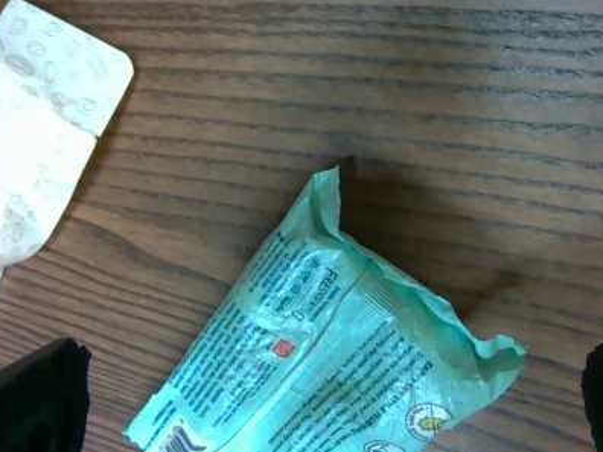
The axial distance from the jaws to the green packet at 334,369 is 0.030 meters.
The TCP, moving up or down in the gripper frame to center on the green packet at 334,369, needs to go 0.030 meters down.
